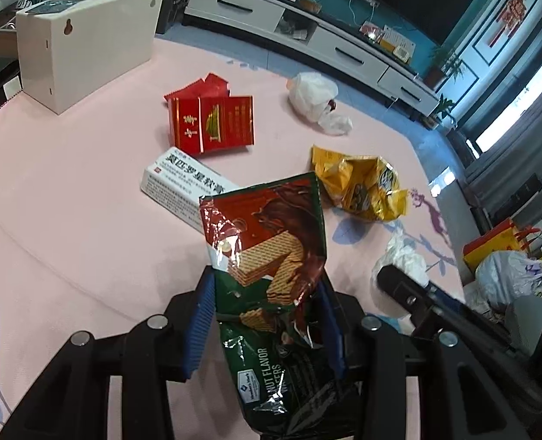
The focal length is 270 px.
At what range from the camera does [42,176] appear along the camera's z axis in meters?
0.177

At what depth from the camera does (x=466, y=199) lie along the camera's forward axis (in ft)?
5.464

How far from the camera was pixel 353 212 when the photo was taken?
12.17 inches

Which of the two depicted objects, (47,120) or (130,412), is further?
(47,120)

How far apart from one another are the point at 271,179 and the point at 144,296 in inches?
7.09

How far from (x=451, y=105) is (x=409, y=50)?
2.544ft

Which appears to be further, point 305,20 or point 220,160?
point 305,20

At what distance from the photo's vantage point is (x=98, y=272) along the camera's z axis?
16.7 cm

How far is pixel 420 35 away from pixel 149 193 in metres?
2.356

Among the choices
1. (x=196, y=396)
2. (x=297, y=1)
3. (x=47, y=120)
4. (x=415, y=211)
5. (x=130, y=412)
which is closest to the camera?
(x=130, y=412)

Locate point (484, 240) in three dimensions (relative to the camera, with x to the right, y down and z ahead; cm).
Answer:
(115.5, 12.6, 110.3)

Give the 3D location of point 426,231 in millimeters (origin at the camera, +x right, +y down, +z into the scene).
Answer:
(248, 20, 373)

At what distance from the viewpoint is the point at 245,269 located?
0.374 ft

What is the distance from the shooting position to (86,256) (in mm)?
169

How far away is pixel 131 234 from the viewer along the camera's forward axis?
7.67 inches

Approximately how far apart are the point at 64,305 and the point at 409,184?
0.502 m

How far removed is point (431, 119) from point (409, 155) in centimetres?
207.9

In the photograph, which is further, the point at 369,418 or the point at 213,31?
the point at 213,31

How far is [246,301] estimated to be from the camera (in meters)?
0.111

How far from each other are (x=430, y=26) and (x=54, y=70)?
7.764ft

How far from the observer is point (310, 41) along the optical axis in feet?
4.815

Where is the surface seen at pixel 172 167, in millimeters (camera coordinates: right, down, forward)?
(-86, -45, 217)

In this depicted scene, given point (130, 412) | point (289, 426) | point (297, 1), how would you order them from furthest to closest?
point (297, 1)
point (289, 426)
point (130, 412)
